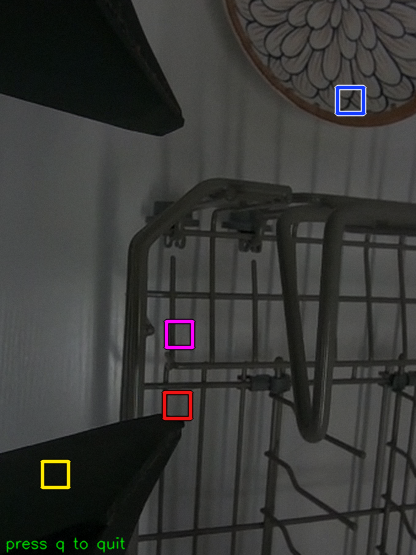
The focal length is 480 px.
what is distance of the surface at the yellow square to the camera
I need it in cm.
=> 10.2 cm
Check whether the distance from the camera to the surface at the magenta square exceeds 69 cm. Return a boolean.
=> false
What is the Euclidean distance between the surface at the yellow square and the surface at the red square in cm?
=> 25.0 cm
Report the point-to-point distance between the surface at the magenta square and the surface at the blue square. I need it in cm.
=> 21.4 cm
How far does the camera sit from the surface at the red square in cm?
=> 34.7 cm
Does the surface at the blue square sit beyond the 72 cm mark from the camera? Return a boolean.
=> false
